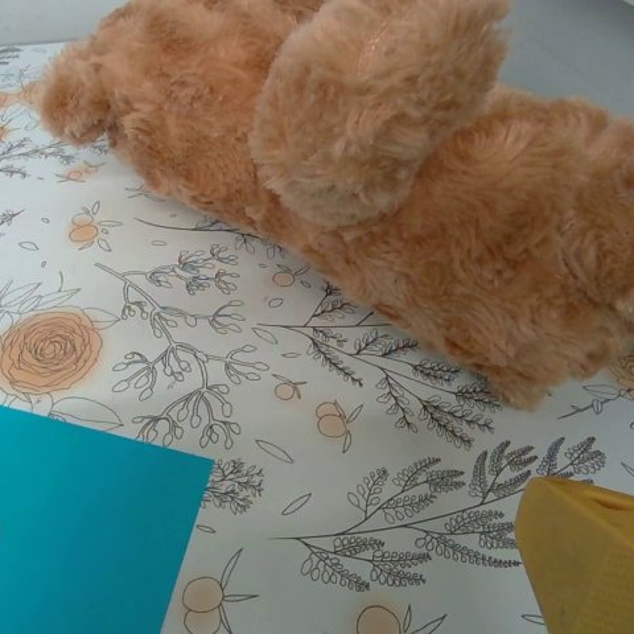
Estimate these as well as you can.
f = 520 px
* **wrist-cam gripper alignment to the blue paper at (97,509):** Left: 4.7 cm / down: 5.0 cm
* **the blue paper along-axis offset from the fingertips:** 4.6 cm
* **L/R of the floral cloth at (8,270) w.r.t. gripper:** Left
